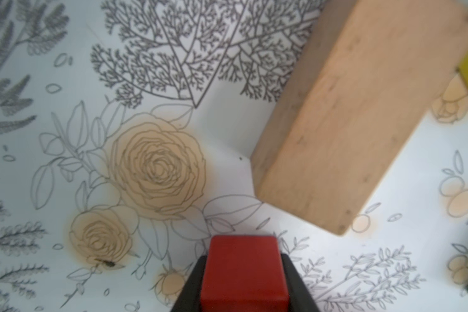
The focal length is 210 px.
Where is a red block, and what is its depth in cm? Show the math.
Pixel: (244, 299)
Edge pixels: (202, 285), (286, 285)
Apparent size = 286 - 202 = 84 px
Real size ≈ 2.9 cm
Distance from the camera = focal length * real size / apparent size = 210 * 2.9 / 84 = 7.2 cm
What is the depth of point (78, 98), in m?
0.08
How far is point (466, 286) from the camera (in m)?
0.10
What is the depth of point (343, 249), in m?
0.10
